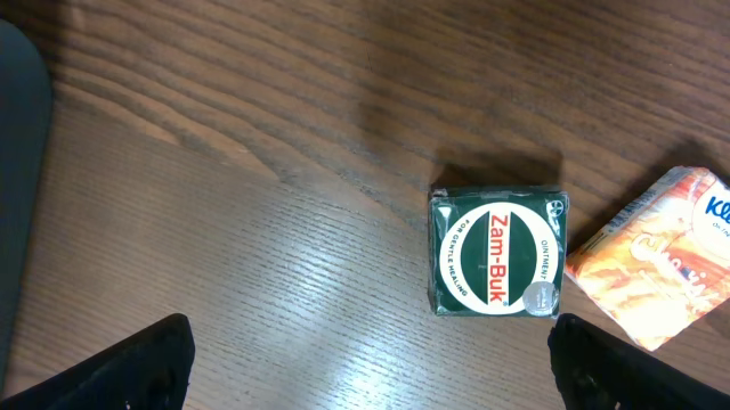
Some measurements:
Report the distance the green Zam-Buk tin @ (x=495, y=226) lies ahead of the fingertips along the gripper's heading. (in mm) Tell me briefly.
Something like 80 mm.
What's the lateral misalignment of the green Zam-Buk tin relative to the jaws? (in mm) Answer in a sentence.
My estimate is 60 mm to the right.
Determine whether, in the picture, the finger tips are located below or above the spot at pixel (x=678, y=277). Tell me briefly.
In the picture, the finger tips are below the spot at pixel (x=678, y=277).
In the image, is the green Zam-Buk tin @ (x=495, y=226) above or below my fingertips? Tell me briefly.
In the image, the green Zam-Buk tin @ (x=495, y=226) is above the fingertips.
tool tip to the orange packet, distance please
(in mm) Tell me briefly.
roughly 147 mm
